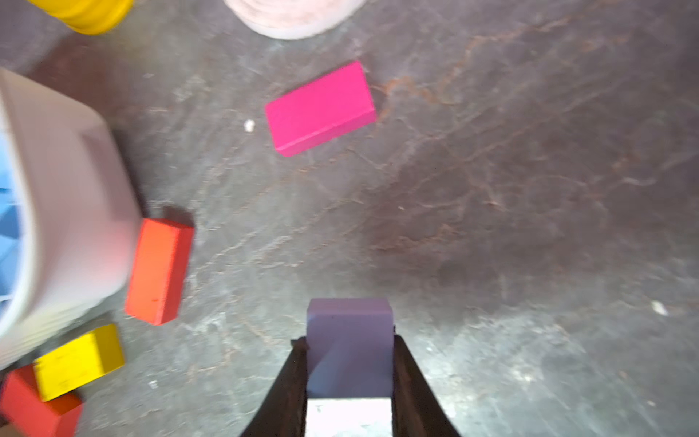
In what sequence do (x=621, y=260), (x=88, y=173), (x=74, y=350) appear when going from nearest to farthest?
(x=621, y=260), (x=88, y=173), (x=74, y=350)

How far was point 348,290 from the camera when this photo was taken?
0.14 meters

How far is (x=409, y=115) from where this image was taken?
14.0cm

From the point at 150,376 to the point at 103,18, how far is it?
25.3 cm

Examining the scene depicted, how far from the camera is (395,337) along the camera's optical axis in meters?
0.09

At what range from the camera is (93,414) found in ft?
0.60

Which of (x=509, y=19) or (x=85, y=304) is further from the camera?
(x=85, y=304)

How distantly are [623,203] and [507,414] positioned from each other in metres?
0.11

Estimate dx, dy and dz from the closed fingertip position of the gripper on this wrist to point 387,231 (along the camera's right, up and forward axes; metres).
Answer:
(0.024, 0.041, 0.045)

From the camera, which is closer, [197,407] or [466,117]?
[466,117]

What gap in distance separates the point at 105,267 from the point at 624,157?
11.20 inches

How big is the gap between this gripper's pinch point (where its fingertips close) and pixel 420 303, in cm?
5.6

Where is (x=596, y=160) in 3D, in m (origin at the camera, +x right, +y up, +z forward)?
(0.122, 0.024, 0.118)

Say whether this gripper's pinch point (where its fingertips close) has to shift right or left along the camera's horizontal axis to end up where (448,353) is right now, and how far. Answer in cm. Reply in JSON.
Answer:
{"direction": "right", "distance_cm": 5.4}

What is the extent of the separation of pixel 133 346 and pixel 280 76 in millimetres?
207

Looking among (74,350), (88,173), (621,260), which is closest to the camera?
(621,260)

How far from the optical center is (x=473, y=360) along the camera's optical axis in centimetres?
12.7

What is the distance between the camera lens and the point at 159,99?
0.18 meters

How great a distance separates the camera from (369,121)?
142mm

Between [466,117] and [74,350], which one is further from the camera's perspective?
[74,350]

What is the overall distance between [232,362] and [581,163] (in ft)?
0.73

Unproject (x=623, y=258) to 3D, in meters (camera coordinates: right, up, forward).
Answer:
(0.130, -0.020, 0.114)

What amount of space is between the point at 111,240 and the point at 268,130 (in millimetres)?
115

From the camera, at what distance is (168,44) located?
0.18 m

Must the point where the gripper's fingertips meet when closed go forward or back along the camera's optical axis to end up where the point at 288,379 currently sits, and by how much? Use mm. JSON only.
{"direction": "back", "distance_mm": 23}

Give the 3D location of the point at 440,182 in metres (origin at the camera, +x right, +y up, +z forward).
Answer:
(0.052, 0.016, 0.134)

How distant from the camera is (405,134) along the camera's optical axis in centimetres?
14.0
